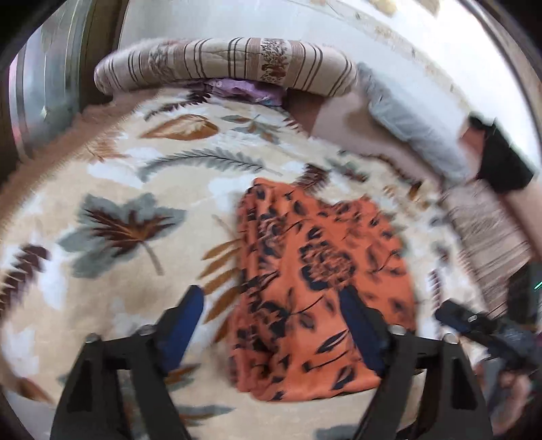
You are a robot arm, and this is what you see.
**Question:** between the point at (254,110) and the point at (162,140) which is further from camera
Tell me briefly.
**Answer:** The point at (254,110) is more distant.

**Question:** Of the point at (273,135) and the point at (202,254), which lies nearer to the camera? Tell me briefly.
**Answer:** The point at (202,254) is closest.

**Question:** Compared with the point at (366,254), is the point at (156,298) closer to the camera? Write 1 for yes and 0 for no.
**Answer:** 1

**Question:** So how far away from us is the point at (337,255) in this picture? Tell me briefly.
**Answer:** 23.0cm, roughly.

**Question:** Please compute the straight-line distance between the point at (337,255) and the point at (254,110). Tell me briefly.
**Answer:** I'd say 47.6cm.

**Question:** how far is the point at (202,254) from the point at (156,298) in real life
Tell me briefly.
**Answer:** The distance is about 7.2cm.

